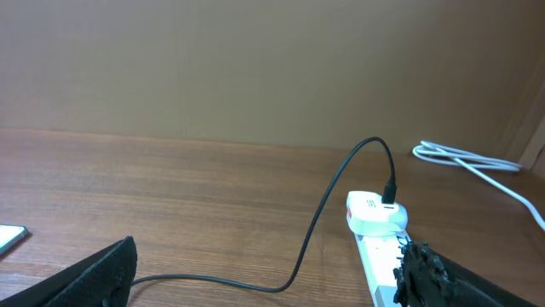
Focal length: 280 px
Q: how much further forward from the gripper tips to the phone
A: about 0.188 m
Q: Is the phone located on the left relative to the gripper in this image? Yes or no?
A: yes
